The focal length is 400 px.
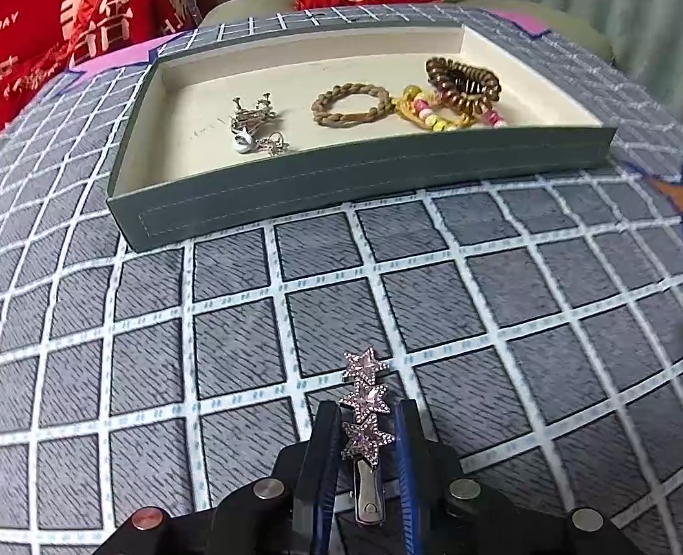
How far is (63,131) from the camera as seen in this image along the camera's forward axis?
0.950 feet

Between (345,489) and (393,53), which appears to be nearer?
(345,489)

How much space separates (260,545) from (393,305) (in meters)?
0.109

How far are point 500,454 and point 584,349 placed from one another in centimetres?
6.1

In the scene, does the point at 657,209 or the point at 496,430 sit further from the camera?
the point at 657,209

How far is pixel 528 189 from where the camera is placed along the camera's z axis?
0.676ft

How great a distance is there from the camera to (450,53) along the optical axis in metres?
0.346

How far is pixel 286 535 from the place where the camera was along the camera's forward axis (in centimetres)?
6.8

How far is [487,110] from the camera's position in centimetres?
24.1

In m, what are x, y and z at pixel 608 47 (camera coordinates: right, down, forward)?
(0.653, -0.605, 0.717)

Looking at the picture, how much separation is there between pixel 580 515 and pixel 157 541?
3.34 inches

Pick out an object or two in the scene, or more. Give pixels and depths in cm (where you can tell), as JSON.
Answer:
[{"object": "yellow beaded bracelet", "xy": [430, 114]}, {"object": "star-studded silver hair clip", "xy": [366, 418], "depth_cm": 12.6}, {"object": "braided brown hair tie", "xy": [352, 104]}, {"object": "pink star", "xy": [119, 56], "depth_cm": 42.4}, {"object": "red-covered sofa", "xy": [10, 30]}, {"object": "grey jewelry tray", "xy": [365, 172], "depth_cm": 18.4}]

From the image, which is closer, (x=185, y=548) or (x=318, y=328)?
(x=185, y=548)

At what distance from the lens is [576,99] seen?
0.989ft

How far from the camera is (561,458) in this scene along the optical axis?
0.114 meters

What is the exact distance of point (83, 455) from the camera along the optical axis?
0.118 m

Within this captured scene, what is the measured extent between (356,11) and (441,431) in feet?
1.776

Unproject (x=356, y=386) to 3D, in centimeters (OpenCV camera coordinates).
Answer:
(0.5, 3.8, 13.4)
